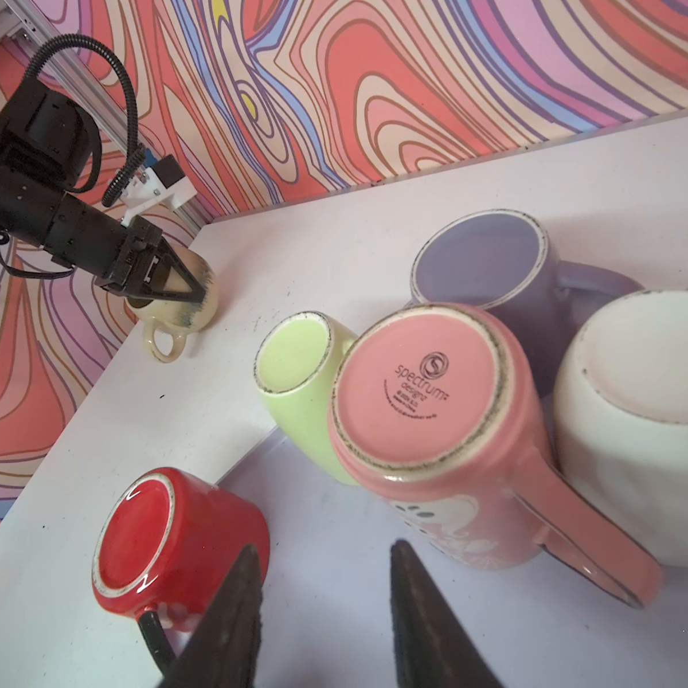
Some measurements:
Q: Does the straight-line distance between the gripper's fingertips and the red mug at pixel 181,526 exceed 10 cm?
A: Yes
Q: Keeping the red mug at pixel 181,526 where it is, which way must the handle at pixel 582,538 be moved to reach it, right or left?
A: left
Q: Hey, the place where the cream mug at pixel 177,319 is: how would the handle at pixel 582,538 have to move to get there, in the camera's left/right, up/down and forward/back? Report lengths in centimetres.
A: 26.3 left; 9.2 up; 32.3 forward
